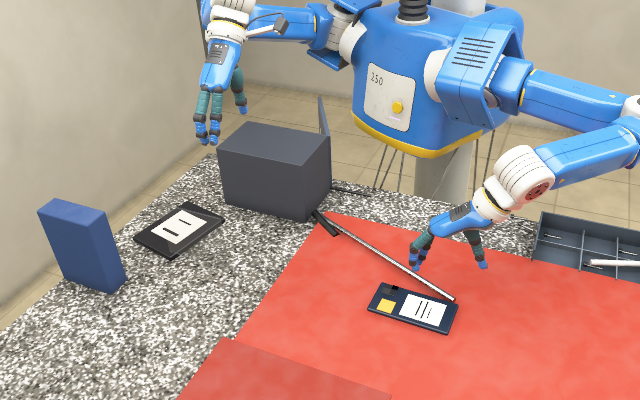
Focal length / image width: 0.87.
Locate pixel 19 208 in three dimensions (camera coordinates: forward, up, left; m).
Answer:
(2.110, -0.032, 1.135)

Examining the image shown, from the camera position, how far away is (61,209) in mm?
1069

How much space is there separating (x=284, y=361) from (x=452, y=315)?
1.036 ft

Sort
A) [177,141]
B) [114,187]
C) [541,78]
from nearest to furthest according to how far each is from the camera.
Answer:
[541,78], [114,187], [177,141]

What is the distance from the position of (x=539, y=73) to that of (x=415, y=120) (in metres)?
0.301

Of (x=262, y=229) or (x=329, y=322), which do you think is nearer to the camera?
(x=329, y=322)

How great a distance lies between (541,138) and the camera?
2.991 m

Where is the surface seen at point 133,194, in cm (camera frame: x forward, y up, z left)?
(268.6, 2.6, 89.7)

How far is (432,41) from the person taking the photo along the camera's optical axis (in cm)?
121.6

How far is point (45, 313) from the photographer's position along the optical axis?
3.595 feet

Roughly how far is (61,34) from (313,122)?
1.481m

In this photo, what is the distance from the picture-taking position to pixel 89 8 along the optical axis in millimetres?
2215

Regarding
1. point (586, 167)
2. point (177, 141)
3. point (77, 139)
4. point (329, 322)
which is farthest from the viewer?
point (177, 141)

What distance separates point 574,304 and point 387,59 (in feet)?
2.192

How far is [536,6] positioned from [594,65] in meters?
0.417

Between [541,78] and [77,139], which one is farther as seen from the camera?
[77,139]

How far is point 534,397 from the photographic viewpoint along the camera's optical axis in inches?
34.79

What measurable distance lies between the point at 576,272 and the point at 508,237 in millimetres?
163

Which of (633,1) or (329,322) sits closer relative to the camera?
(329,322)

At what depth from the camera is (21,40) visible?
1.972 m

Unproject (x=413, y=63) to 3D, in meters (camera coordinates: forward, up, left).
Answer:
(1.263, 0.309, -0.211)

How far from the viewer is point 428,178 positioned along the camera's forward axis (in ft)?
5.369

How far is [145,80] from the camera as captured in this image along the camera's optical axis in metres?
2.597
